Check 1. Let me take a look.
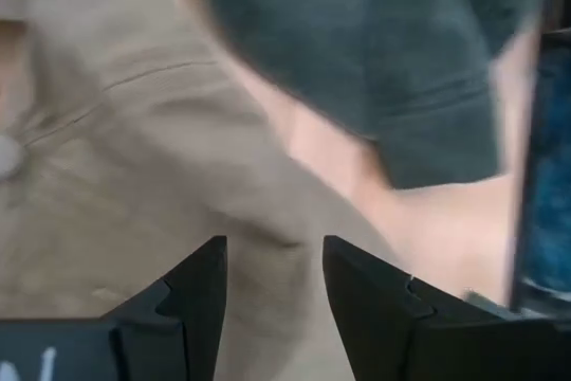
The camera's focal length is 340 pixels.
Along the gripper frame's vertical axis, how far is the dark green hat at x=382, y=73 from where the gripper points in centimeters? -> up: 5.4
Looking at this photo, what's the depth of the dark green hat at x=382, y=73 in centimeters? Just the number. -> 20.3
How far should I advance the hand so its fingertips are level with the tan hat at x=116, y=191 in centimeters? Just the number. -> 4.1
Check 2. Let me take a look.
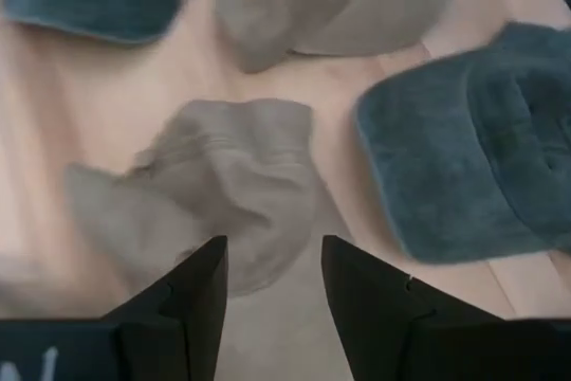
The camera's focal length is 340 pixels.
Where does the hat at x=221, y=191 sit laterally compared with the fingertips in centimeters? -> left: 2.6
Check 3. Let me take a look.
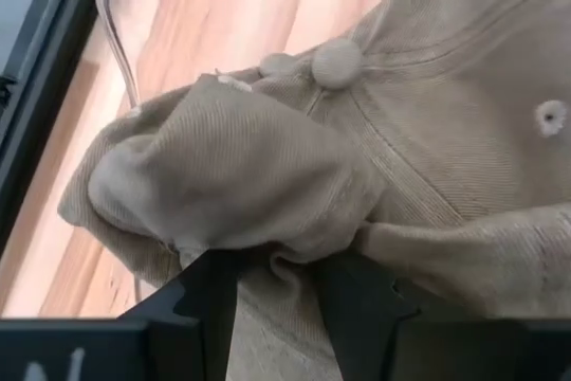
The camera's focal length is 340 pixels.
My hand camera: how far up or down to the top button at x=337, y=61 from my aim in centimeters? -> up: 5.8
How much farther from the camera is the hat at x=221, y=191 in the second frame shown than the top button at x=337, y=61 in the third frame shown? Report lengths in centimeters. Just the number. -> 10.0
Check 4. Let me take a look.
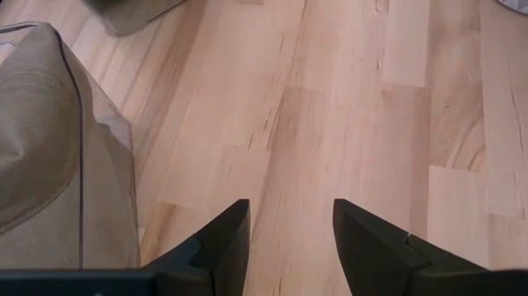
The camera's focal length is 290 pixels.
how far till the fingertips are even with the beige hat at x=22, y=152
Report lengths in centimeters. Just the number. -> 4.7
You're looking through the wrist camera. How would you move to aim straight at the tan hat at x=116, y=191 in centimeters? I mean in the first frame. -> left: 6.6, up: 0.7
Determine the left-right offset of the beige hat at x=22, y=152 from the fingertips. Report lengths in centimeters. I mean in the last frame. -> left: 13.8
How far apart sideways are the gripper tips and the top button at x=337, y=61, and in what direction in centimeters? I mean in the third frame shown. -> right: 2.0
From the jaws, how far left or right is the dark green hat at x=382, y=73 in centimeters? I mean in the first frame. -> right: 7.1
